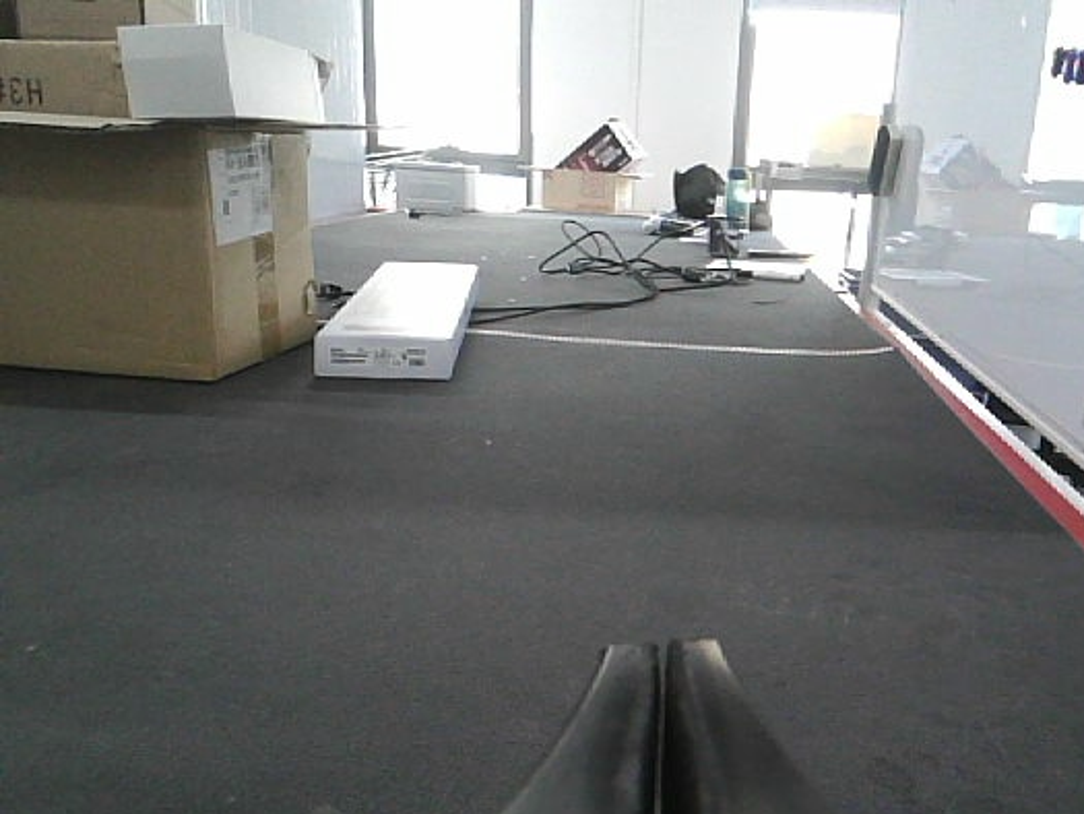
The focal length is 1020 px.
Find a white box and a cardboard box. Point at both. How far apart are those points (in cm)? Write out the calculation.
White box: pixel (401, 329), depth ≈ 111.1 cm
Cardboard box: pixel (48, 77), depth ≈ 98.2 cm
Gap across the image ≈ 37.6 cm
Depth gap = 111.1 - 98.2 = 12.9 cm
Straight-line distance = √(gap across the image² + depth gap²) = √(37.6² + 12.9²) = 39.8 cm
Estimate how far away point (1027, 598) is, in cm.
64.0
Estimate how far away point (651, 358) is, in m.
1.266
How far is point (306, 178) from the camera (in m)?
1.246
